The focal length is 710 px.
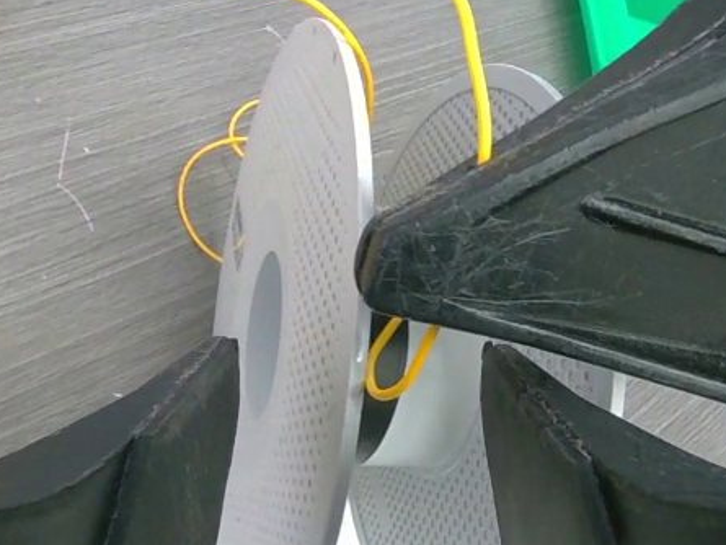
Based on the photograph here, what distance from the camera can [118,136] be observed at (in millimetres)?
355

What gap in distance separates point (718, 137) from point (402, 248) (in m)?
0.053

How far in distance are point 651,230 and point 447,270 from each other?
0.034 meters

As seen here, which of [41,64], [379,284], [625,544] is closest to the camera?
[625,544]

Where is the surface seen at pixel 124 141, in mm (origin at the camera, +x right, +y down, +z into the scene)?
(-120, -66, 355)

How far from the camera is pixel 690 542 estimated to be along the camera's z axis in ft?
0.173

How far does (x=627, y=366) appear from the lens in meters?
0.113

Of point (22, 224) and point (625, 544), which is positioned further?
point (22, 224)

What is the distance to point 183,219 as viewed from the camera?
34.8cm

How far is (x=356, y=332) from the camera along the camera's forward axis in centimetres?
14.0

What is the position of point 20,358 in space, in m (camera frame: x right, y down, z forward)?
(-0.144, 0.036, 0.296)

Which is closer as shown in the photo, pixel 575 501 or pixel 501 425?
pixel 575 501

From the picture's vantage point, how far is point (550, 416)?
0.324 ft

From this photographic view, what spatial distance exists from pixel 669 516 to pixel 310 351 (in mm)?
113

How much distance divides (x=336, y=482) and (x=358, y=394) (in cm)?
1.9

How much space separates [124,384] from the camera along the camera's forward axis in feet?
1.007

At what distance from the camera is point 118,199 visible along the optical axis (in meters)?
0.341

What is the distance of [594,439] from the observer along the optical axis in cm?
9.0

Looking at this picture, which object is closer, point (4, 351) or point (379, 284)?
point (379, 284)

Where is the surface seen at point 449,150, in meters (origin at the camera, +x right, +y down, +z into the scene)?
(0.031, -0.043, 0.252)

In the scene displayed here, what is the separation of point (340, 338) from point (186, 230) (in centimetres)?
22.0

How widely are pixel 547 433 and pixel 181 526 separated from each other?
55mm

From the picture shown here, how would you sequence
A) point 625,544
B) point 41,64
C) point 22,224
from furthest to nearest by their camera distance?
point 41,64, point 22,224, point 625,544
